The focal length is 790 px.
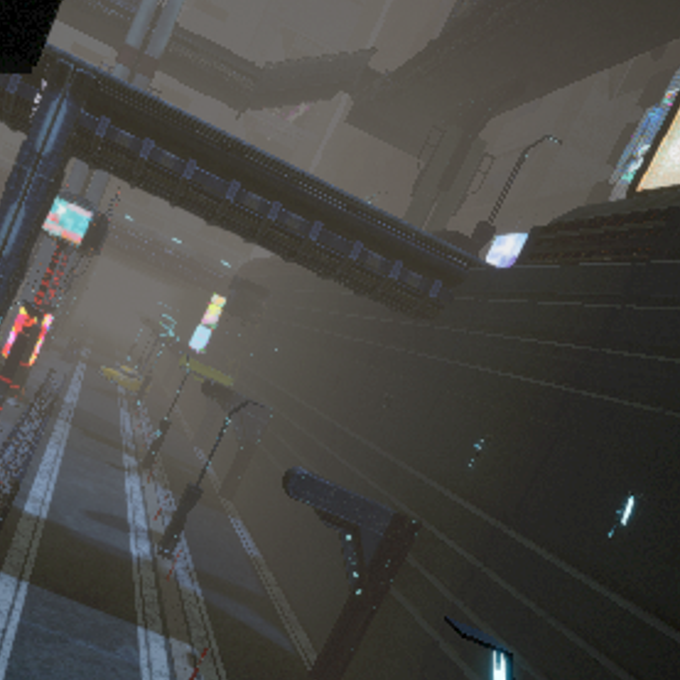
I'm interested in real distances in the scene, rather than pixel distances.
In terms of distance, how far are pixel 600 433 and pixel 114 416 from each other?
1359 inches

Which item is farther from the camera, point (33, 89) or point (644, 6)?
point (644, 6)

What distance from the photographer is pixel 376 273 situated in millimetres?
24656

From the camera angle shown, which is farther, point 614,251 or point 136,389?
point 136,389

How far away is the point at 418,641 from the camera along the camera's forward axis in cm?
1787

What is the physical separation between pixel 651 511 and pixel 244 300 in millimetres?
35863

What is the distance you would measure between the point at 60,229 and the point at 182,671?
61.2 ft

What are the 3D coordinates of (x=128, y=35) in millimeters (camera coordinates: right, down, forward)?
(-11772, -16457, 43881)

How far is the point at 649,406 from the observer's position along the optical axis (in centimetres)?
1558

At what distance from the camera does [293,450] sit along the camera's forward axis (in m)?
32.4

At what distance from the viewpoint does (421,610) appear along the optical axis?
18.4m

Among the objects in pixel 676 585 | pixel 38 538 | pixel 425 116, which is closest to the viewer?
pixel 676 585

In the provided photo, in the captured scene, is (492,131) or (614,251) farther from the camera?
(492,131)

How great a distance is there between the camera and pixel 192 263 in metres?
71.7

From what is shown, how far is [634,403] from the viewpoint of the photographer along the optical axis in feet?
52.2

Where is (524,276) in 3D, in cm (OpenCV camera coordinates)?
(439, -147, 2195)

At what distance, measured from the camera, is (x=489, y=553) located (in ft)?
56.7

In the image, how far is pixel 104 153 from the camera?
22184mm

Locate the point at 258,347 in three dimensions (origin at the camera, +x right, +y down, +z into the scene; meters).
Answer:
(-5.09, 0.52, 47.71)

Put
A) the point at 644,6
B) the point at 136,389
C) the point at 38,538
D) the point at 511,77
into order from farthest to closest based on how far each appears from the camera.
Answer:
the point at 136,389 > the point at 511,77 > the point at 644,6 > the point at 38,538

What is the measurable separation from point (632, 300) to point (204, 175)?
1150 cm

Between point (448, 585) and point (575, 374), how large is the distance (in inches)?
209

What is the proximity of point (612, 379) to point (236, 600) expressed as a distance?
493 inches
